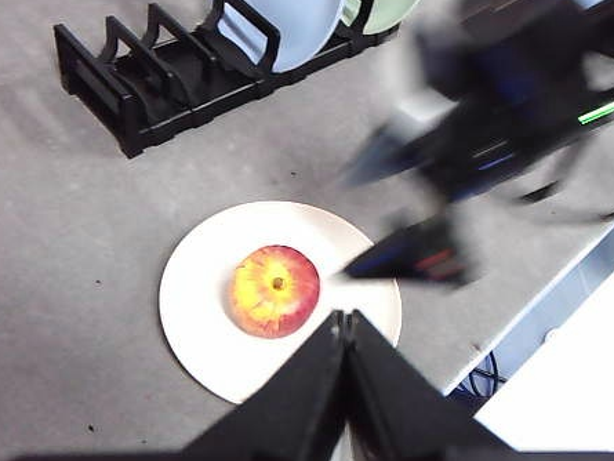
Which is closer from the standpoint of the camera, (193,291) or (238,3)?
(193,291)

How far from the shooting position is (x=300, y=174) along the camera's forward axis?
63.8 centimetres

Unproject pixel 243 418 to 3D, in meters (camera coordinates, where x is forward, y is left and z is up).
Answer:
(0.088, 0.009, -0.026)

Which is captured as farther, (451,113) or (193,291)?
(193,291)

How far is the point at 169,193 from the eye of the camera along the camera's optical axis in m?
0.596

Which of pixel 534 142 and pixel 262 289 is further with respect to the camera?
pixel 262 289

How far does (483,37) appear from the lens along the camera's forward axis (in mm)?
302

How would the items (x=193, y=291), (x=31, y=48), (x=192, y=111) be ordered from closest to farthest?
(x=193, y=291)
(x=192, y=111)
(x=31, y=48)

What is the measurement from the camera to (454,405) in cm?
8.9

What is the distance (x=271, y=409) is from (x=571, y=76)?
0.920 feet

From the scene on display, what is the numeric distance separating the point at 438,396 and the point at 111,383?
0.434m

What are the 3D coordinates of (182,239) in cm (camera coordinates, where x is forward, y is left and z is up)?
(56.8, 11.0, -0.8)

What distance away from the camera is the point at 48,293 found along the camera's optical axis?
1.699 feet

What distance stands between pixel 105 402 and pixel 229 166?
253mm

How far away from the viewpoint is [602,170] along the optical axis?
2.355ft

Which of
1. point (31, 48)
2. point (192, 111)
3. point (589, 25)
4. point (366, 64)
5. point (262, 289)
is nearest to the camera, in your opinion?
point (589, 25)

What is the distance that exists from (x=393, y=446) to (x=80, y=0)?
768mm

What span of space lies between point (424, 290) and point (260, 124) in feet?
0.817

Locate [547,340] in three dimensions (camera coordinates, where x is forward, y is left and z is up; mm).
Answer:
(571, -221, -101)

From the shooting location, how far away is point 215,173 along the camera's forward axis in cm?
62.1

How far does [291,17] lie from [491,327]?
1.262 ft

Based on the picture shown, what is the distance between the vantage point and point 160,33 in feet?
2.308

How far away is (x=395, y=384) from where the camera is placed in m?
0.096
